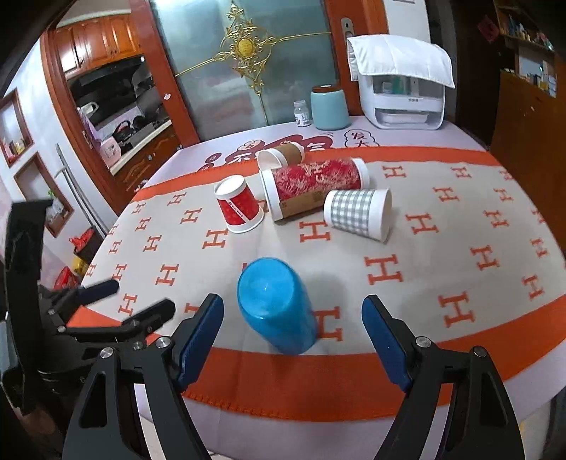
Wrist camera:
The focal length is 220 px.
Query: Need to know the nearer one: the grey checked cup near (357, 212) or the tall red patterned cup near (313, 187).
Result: The grey checked cup.
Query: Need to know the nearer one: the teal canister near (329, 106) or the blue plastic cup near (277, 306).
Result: The blue plastic cup.
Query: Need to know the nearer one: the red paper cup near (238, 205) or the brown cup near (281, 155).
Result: The red paper cup.
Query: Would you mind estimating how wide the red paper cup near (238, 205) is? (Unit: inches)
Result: 2.4 in.
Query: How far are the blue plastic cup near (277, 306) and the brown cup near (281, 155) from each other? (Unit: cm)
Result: 33.9 cm.
